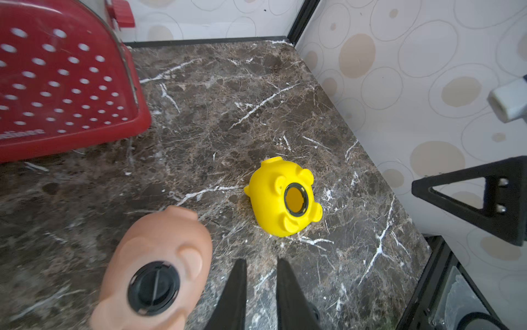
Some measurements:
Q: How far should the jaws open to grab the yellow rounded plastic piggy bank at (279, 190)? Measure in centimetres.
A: Maybe 10.0 centimetres.
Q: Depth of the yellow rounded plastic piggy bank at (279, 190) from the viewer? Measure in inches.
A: Maybe 9.8 inches.
